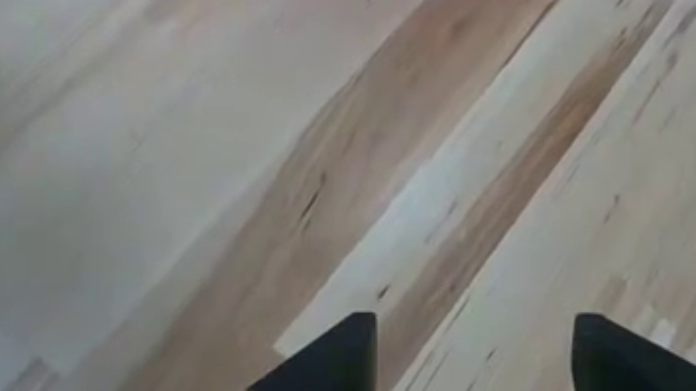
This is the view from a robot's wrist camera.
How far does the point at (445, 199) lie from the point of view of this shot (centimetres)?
25.4 centimetres.
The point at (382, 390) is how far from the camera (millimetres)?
232 millimetres.
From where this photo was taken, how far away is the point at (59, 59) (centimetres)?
23.7 centimetres.
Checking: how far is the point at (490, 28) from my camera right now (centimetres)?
27.7 centimetres.
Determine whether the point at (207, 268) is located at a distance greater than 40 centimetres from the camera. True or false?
False.
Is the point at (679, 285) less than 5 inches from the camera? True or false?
False.
